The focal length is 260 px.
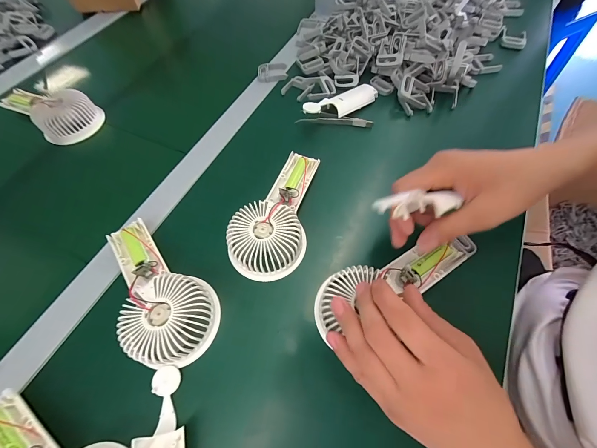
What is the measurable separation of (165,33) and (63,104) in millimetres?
500

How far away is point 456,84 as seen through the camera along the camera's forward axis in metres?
0.403

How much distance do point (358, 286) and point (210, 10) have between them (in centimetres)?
151.8

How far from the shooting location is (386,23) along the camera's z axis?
17.53 inches

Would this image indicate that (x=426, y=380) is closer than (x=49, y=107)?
Yes

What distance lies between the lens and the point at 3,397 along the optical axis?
0.740ft

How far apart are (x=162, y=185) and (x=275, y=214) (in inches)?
7.03

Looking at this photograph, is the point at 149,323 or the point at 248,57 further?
the point at 248,57

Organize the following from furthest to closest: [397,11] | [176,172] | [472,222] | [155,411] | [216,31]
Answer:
1. [216,31]
2. [397,11]
3. [176,172]
4. [155,411]
5. [472,222]

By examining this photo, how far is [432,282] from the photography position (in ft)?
0.870

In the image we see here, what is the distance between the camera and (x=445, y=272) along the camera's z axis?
26.8 cm

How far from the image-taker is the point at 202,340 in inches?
9.83

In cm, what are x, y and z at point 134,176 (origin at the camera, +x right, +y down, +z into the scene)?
(-34.3, -9.9, 55.1)

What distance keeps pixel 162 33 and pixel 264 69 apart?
1.576 feet

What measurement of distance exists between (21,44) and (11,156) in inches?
10.66

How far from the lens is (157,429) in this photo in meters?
0.227

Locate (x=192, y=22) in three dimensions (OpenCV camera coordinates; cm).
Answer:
(-50.2, -95.7, 124.8)

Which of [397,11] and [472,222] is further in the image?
[397,11]

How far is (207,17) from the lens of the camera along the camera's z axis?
1.264 meters

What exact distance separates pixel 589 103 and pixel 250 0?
4.487 ft

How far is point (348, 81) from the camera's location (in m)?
0.425

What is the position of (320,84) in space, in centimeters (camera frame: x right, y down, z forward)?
(3.6, -22.8, 43.2)

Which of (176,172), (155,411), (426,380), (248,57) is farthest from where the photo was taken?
(248,57)
